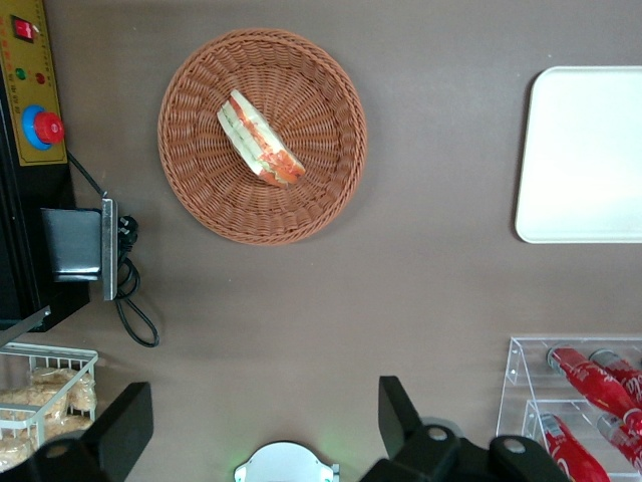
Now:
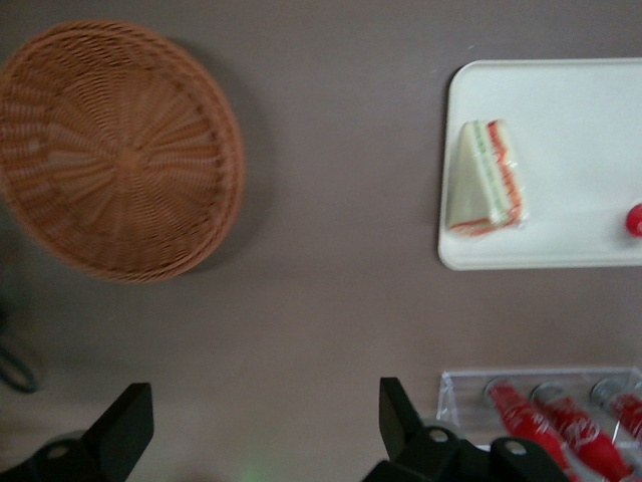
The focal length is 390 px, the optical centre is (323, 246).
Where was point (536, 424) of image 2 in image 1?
[603, 375]
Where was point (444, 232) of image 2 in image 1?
[521, 210]
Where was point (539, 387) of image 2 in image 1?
[595, 353]
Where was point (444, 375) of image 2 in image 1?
[512, 339]
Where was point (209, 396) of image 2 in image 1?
[306, 354]
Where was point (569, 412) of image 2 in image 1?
[628, 370]
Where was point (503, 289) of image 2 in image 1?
[567, 262]
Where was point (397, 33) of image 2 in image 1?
[491, 43]
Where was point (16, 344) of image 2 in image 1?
[145, 303]
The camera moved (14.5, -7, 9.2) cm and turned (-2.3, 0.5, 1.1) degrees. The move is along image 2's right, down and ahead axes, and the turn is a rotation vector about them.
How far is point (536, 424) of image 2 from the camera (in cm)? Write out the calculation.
Match in image 1: (603, 375)
Lens distortion: small
Corrected for the turn = (603, 375) rotated by (2.3, -0.5, -1.1) degrees = (597, 352)
Shift in y = 352 - 424 = -72 px
Pixels from centre = 352 - 246 = 106 px
Depth = (focal length * move down - pixels from centre * move ahead) / shift = (390 * (-7) - 106 * 9.2) / (-72) = (-2730 - 975.2) / (-72) = -3705.2 / (-72) = 51.5 cm
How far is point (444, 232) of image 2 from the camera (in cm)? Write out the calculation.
Match in image 1: (521, 210)
Lens distortion: small
Corrected for the turn = (521, 210) rotated by (2.3, -0.5, -1.1) degrees = (517, 191)
Shift in x = 517 - 444 = 73 px
Pixels from centre = 517 - 323 = 194 px
Depth = (focal length * move right - pixels from centre * move ahead) / shift = (390 * 14.5 - 194 * 9.2) / 73 = (5655 - 1784.8) / 73 = 3870.2 / 73 = 53.0 cm
